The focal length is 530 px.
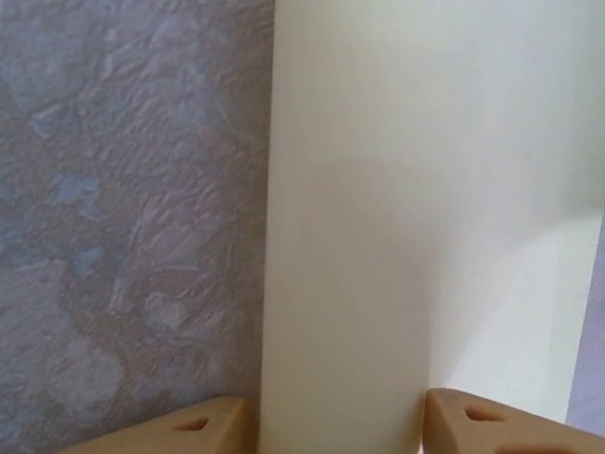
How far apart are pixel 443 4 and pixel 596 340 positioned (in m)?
0.105

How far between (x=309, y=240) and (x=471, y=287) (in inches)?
1.64

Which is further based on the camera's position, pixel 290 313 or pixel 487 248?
pixel 487 248

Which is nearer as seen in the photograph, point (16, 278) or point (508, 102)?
point (16, 278)

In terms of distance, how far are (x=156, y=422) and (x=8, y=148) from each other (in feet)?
0.145

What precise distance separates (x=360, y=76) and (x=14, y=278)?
5.7 cm

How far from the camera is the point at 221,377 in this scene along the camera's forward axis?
0.091 m

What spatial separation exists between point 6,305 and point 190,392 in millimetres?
31

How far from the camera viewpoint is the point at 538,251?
119 millimetres

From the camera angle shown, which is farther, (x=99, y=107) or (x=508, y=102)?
(x=508, y=102)

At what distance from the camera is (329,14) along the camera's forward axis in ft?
0.251

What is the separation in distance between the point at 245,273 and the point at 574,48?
0.279 feet

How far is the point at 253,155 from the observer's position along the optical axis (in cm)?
8.5

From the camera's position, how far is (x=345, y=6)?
0.251 feet

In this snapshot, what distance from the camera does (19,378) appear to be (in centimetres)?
7.6

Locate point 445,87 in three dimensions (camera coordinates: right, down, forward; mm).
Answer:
(24, -24, 88)

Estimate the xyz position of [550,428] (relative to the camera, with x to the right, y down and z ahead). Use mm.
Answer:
(35, 29, 73)

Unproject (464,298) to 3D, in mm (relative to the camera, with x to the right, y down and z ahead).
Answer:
(32, 14, 104)

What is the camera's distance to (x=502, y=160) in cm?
10.3

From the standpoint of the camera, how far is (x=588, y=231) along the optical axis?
0.421 ft

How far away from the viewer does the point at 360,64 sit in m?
0.079
